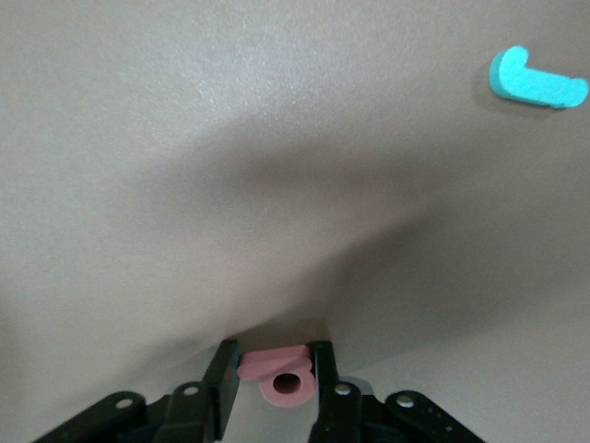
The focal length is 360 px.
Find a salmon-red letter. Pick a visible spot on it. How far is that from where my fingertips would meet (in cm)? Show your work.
Where the fingertips would meet: pixel (275, 360), depth: about 16.4 cm
Salmon-red letter: pixel (281, 378), depth: about 15.3 cm
Forward = object depth - fingertip depth = 15.3 - 16.4 = -1.1 cm
Right of the fingertips: about 0.3 cm
Down from the fingertips: about 0.4 cm
Distance = sqrt(forward^2 + right^2 + down^2) = sqrt((-1.1)^2 + 0.3^2 + 0.4^2) = 1.2 cm
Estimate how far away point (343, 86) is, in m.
0.127
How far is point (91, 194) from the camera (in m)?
0.136
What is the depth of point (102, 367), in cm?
15.6
